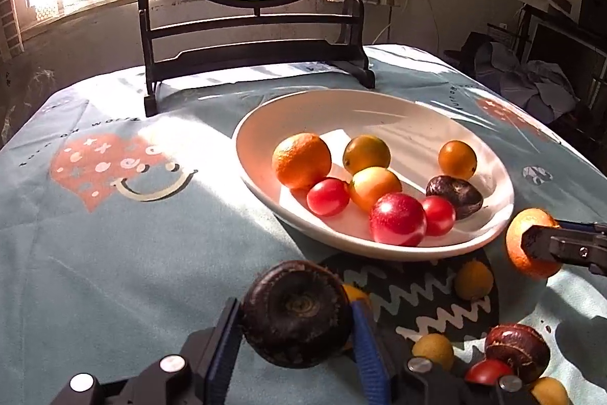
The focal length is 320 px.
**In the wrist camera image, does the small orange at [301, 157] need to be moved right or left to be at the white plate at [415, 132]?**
Right

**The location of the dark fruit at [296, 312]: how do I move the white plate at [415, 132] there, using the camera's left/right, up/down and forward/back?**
0.142 m to the left, then 0.141 m down, then 0.228 m back

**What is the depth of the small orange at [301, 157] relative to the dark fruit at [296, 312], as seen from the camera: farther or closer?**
Farther

